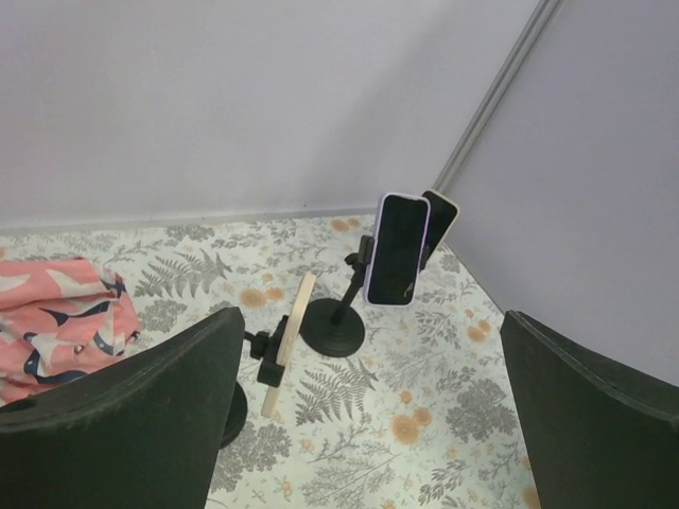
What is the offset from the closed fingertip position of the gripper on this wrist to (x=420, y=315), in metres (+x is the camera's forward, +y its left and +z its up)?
(0.705, -0.143, -0.095)

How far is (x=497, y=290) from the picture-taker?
1.034m

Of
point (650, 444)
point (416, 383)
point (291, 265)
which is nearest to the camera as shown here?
point (650, 444)

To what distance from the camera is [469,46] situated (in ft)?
2.803

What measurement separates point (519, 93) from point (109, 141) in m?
0.772

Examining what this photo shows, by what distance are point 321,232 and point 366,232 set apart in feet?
0.352

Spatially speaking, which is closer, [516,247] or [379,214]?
[379,214]

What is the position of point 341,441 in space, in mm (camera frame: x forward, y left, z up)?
(621, -3, -256)

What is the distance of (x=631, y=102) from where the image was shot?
0.755 m

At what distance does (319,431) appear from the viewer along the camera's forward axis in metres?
0.623

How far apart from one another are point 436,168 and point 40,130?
2.557 ft

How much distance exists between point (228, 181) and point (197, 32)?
266 mm

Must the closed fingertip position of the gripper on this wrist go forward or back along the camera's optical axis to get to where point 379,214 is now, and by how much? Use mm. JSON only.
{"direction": "forward", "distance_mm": 430}

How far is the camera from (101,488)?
0.076 metres

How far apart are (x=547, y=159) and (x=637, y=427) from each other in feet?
3.085

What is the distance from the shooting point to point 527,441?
4.73 inches

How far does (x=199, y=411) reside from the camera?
11.5 cm

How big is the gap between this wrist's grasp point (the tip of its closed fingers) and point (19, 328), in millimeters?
503

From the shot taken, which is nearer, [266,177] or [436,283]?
[266,177]

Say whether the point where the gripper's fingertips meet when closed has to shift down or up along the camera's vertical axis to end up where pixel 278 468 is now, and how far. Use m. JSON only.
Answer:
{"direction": "down", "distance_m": 0.245}

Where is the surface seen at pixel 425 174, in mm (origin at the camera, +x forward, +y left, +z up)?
(1085, -210, 192)

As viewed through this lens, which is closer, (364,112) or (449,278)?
(364,112)

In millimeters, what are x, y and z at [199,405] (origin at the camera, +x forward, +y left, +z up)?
(115, 34, -37)

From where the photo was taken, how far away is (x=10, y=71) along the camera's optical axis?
0.565m

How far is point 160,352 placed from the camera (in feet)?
0.348

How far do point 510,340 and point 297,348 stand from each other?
59.8cm

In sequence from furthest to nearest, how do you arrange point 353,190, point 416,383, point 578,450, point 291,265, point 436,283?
point 353,190 → point 436,283 → point 291,265 → point 416,383 → point 578,450
